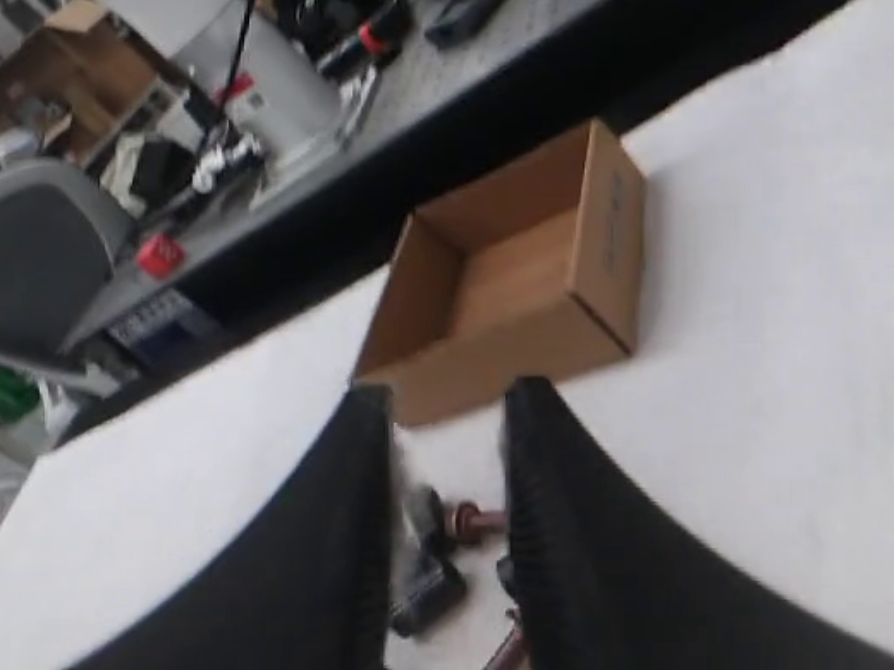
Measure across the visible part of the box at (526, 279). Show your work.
Real size ≈ 16.9 cm
Edge pixels: (357, 364), (641, 222)
Size in pixels = √((641 - 357)² + (364 - 222)²) = 318 px
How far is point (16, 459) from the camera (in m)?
2.40
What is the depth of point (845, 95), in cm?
42.0
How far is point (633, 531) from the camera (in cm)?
8.5
